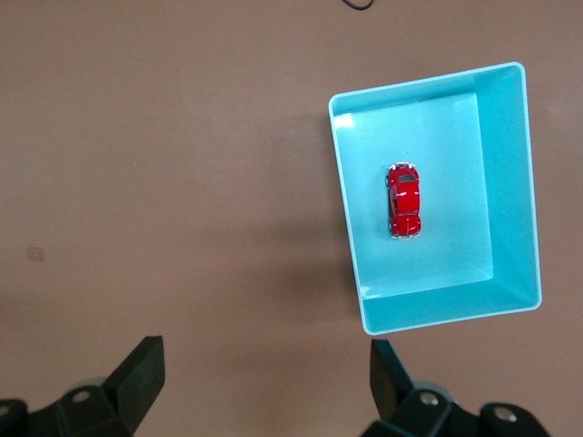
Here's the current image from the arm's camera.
the small red car at column 402, row 179 width across: 0.043 metres.
the small red car at column 402, row 179 span: 0.111 metres.
depth of the small red car at column 402, row 179: 0.504 metres.
